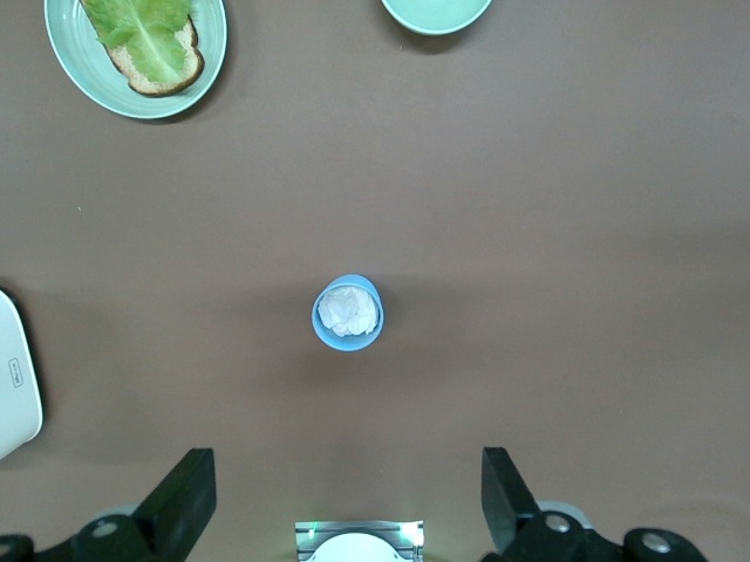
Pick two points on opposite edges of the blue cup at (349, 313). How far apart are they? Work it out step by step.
Physical size ≈ 8.5 cm
Edge pixels: (322, 341), (375, 288)
Apparent size = √((375 - 322)² + (341 - 288)²) = 75 px
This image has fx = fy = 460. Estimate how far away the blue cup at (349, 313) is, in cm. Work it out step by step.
Depth = focal length · physical size / apparent size = 460 · 8.5 / 75 = 52.1 cm
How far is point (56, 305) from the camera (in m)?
0.605
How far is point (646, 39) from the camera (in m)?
0.531
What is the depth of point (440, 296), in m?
0.603
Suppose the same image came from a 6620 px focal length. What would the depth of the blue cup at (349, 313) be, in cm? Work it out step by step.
Depth = focal length · physical size / apparent size = 6620 · 8.5 / 75 = 750.3 cm
